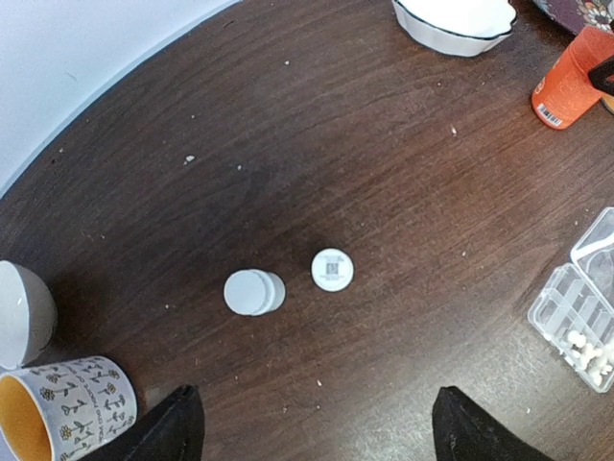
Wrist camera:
the cream mug @ (64, 408) horizontal offset from tool tip	19.1 centimeters to the left
Gripper-view vertical move to the orange bottle @ (566, 93)	Up
EE-frame delta to the white bowl @ (446, 42)	12.3 centimeters to the right / 15.5 centimeters up / 25.1 centimeters forward
fingers to the cream mug @ (64, 408) forward along the gripper's pointing direction	3.7 centimeters
the orange bottle @ (566, 93) left-right relation to gripper	Right
gripper approach distance the orange bottle @ (566, 93)	18.3 centimeters
the cream mug @ (64, 408) up/down offset (gripper frame)	9.8 centimeters down
